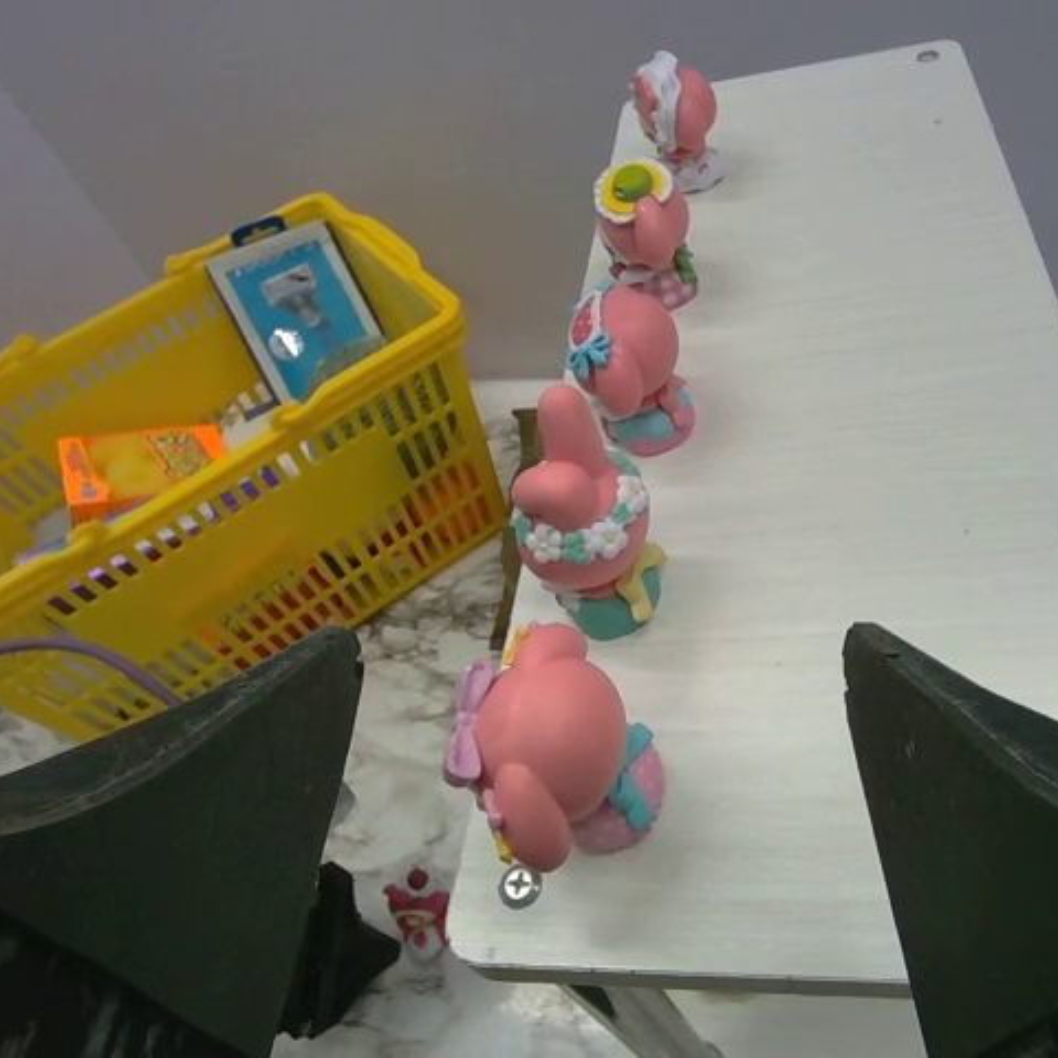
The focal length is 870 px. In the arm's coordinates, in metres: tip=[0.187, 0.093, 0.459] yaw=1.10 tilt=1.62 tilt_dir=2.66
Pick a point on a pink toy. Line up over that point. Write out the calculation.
Pink toy: pixel (565, 776)
Going straight down, the gripper lands at: (700, 872)
Error right in the image ≈ -0.022 m
Error up in the image ≈ 0.007 m
Image right, in the arm's axes = (cos(yaw), sin(yaw)) = (cos(1.10), sin(1.10)) = (0.454, 0.891)
Image up, in the arm's axes = (-sin(yaw), cos(yaw)) = (-0.891, 0.454)
Move = error right × image right + error up × image up = -0.022 × (0.454, 0.891) + 0.007 × (-0.891, 0.454) = (-0.016, -0.016) m
Goal = tip + move = (0.187, 0.093) + (-0.016, -0.016) = (0.171, 0.077) m
Length of the move = √((-0.016)² + (-0.016)²) = 0.023 m
Lined up already (within 0.02 m)? 0.023 ≥ 0.02, so no
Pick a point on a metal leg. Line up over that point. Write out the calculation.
Metal leg: pixel (642, 1019)
Going straight down, the gripper lands at: (700, 872)
Error right in the image ≈ -0.050 m
Error up in the image ≈ 0.004 m
Image right, in the arm's axes = (cos(yaw), sin(yaw)) = (cos(1.10), sin(1.10)) = (0.454, 0.891)
Image up, in the arm's axes = (-sin(yaw), cos(yaw)) = (-0.891, 0.454)
Move = error right × image right + error up × image up = -0.050 × (0.454, 0.891) + 0.004 × (-0.891, 0.454) = (-0.026, -0.043) m
Goal = tip + move = (0.187, 0.093) + (-0.026, -0.043) = (0.161, 0.050) m
Length of the move = √((-0.026)² + (-0.043)²) = 0.050 m
Lined up already (within 0.02 m)? 0.050 ≥ 0.02, so no
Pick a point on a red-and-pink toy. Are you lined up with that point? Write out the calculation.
Red-and-pink toy: pixel (673, 98)
Going straight down, the gripper lands at: (700, 872)
Error right in the image ≈ 0.020 m, after correcting for the viewing angle (in raw pixels, the point is left of the landing spot)
Error up in the image ≈ 0.339 m
Image right, in the arm's axes = (cos(yaw), sin(yaw)) = (cos(1.10), sin(1.10)) = (0.454, 0.891)
Image up, in the arm's axes = (-sin(yaw), cos(yaw)) = (-0.891, 0.454)
Move = error right × image right + error up × image up = 0.020 × (0.454, 0.891) + 0.339 × (-0.891, 0.454) = (-0.293, 0.172) m
Goal = tip + move = (0.187, 0.093) + (-0.293, 0.172) = (-0.106, 0.265) m
Length of the move = √((-0.293)² + 0.172²) = 0.340 m
Lined up (within 0.02 m)? 0.340 ≥ 0.02, so no
